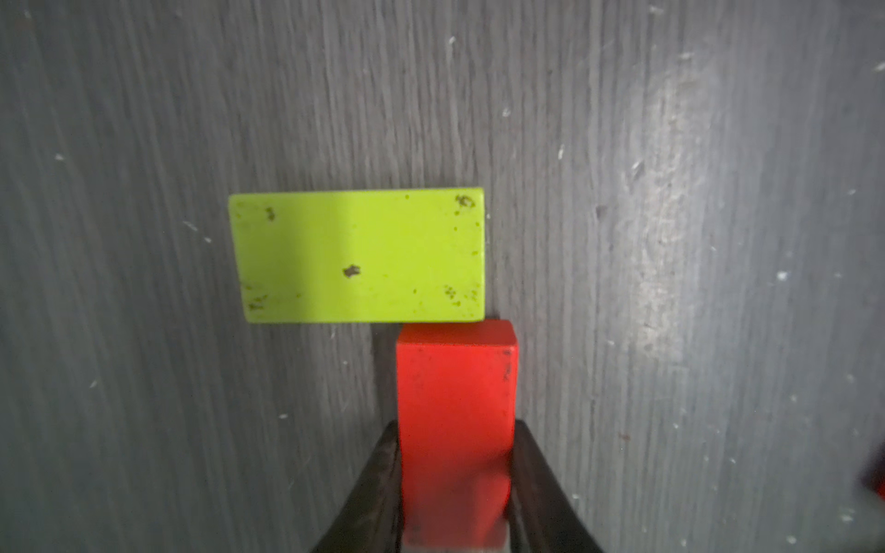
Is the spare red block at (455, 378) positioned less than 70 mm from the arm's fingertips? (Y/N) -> Y
